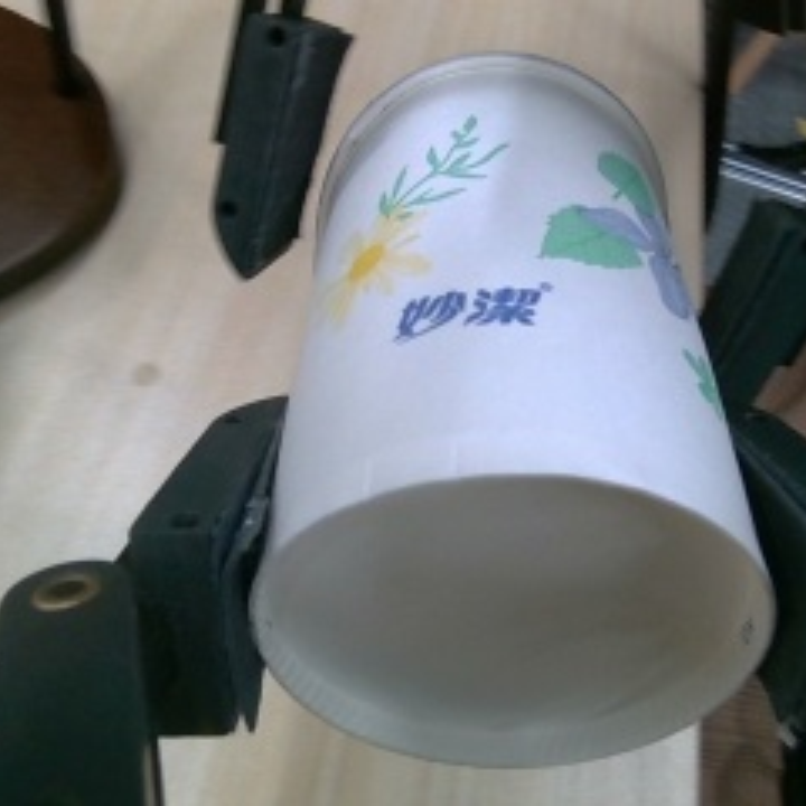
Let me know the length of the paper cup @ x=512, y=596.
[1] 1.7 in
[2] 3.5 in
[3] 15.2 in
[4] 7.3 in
[2] 3.5 in
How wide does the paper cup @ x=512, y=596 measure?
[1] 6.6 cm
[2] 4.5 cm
[2] 4.5 cm
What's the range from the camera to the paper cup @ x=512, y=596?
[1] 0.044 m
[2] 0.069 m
[2] 0.069 m
